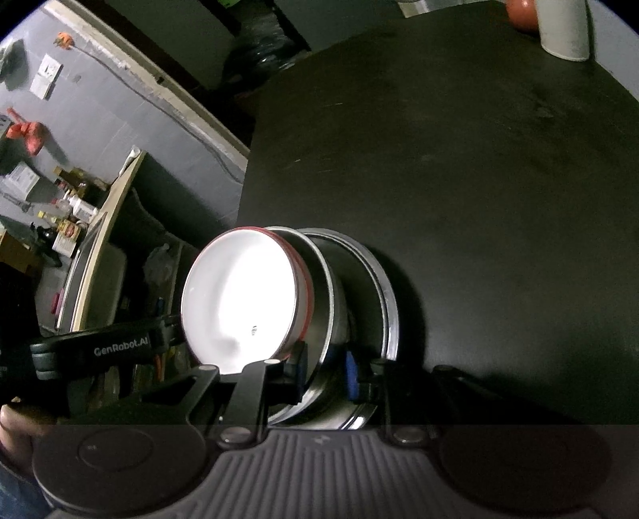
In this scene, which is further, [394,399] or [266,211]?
[266,211]

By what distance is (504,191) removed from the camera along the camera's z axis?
0.644ft

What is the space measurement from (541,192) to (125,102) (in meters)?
1.03

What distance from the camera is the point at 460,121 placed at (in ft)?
0.79

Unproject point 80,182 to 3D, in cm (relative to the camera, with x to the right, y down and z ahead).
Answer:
(-96.0, -37.1, 81.6)

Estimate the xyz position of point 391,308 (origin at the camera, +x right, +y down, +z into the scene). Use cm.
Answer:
(4.0, 1.9, 17.2)

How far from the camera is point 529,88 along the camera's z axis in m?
0.21

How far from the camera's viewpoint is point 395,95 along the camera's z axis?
29.7cm

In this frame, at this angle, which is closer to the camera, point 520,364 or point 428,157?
point 520,364

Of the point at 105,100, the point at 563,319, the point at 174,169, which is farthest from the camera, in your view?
the point at 174,169

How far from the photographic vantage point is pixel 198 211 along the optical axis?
3.724ft

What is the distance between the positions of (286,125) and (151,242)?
0.92 metres

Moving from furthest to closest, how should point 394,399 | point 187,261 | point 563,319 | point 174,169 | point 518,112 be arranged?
point 187,261 > point 174,169 > point 518,112 > point 563,319 > point 394,399

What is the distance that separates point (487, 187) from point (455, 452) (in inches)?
8.61

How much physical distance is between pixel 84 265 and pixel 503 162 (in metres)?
1.12

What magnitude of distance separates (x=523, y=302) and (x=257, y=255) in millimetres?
171

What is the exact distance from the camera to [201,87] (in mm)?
787

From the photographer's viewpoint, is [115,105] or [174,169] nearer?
[115,105]

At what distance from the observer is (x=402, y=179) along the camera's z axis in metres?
0.25

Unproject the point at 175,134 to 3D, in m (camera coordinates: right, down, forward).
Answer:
(-0.484, -0.463, 0.794)

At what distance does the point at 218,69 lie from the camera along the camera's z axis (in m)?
1.38

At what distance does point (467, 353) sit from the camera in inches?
6.84

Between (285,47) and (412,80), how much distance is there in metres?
1.42
